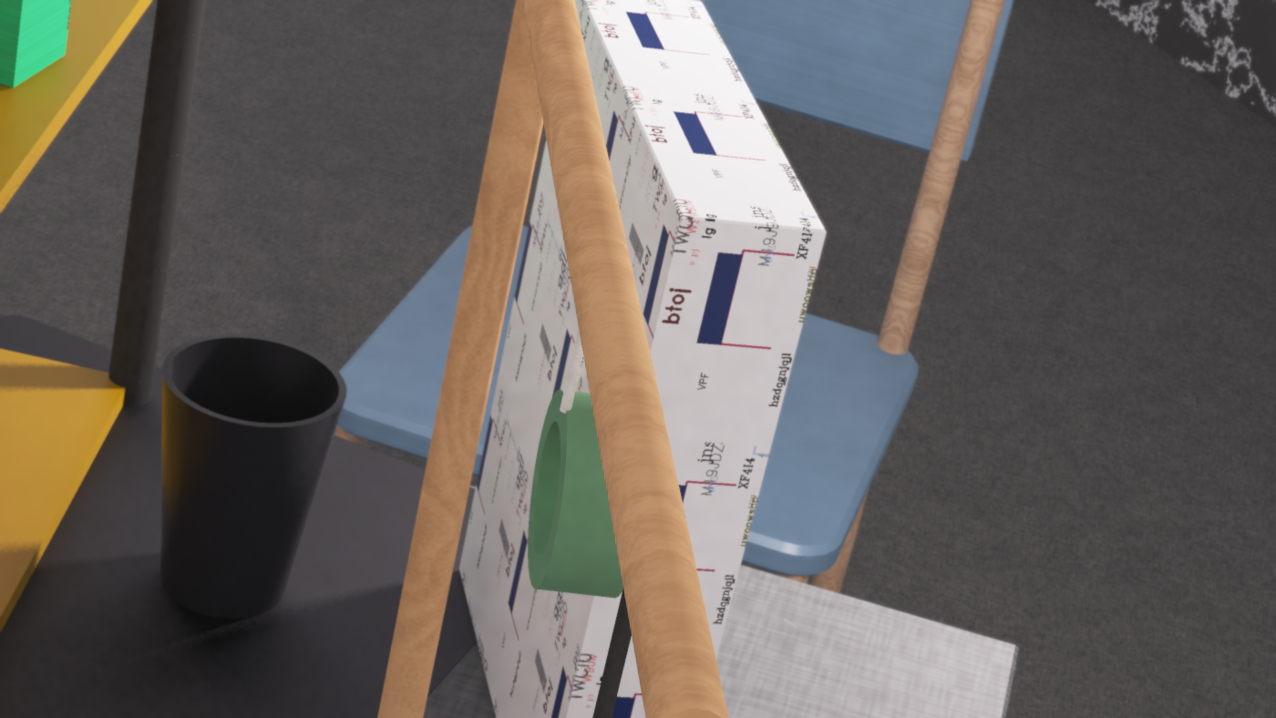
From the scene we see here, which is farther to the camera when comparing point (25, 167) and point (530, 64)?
point (25, 167)

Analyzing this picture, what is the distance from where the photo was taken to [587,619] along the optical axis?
1.002m

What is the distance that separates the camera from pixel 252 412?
3.834 ft

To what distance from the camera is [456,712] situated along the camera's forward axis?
44.36 inches

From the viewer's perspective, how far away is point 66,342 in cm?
132.0

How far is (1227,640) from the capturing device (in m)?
3.167

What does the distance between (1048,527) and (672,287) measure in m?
2.426

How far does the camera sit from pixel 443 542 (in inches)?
33.83

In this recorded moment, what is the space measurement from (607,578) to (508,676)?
0.464m

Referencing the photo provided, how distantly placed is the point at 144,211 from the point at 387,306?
2.229 metres

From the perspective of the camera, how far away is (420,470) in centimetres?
128.3

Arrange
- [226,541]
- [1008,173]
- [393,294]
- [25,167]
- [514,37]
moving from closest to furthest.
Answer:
1. [514,37]
2. [25,167]
3. [226,541]
4. [393,294]
5. [1008,173]

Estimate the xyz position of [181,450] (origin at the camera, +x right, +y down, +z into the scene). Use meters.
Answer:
(-0.178, 0.036, 1.114)

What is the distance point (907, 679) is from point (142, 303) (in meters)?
0.372

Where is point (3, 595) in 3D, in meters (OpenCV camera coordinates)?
(-0.249, 0.093, 1.117)

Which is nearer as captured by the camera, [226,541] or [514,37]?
[514,37]

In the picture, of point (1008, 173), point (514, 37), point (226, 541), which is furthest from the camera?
point (1008, 173)

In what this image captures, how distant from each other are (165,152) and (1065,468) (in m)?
2.347

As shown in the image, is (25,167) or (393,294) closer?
(25,167)

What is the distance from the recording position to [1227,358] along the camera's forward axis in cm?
381.4

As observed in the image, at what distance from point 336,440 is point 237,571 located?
6.41 inches

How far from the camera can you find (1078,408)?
359.4 centimetres

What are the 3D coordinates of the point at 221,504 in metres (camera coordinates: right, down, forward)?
(-0.164, 0.057, 1.118)
